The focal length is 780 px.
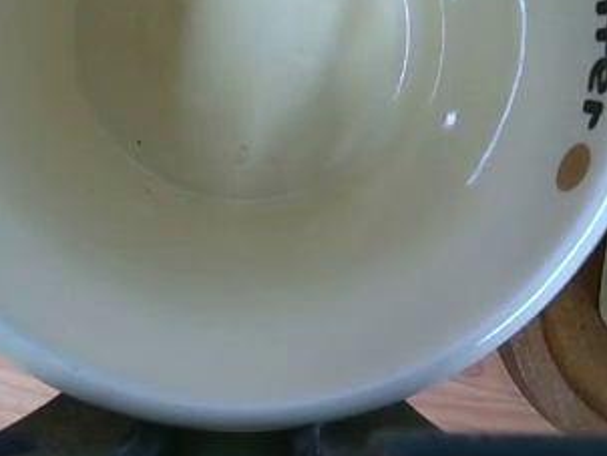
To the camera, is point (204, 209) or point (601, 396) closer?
point (204, 209)

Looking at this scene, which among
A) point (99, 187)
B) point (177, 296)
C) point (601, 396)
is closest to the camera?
point (177, 296)

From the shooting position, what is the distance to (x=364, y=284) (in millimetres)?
100

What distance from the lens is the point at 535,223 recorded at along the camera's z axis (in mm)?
85

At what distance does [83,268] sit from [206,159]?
0.194 feet

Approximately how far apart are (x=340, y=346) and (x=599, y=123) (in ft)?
0.12

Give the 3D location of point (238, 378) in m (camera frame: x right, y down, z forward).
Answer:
(-0.007, 0.016, 0.083)

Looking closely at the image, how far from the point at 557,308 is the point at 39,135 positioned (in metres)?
0.14

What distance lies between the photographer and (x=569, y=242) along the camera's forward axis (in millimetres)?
79

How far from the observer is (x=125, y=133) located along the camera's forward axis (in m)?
0.15

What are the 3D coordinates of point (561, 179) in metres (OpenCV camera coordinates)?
(0.028, -0.005, 0.085)

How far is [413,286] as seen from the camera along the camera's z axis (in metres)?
0.09

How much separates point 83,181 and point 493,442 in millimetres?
97

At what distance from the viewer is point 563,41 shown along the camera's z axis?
92 millimetres

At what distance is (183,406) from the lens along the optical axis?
0.258 feet

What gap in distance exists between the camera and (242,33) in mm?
149

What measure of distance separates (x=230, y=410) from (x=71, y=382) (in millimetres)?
16

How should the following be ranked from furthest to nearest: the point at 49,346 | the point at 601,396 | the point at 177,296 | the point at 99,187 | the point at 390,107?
the point at 601,396
the point at 390,107
the point at 99,187
the point at 177,296
the point at 49,346

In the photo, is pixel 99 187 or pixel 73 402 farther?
pixel 99 187

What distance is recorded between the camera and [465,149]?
0.362ft

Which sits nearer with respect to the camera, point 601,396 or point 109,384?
point 109,384

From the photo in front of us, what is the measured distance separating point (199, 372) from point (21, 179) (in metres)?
0.04

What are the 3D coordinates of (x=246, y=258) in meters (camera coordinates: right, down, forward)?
(-0.009, 0.004, 0.118)
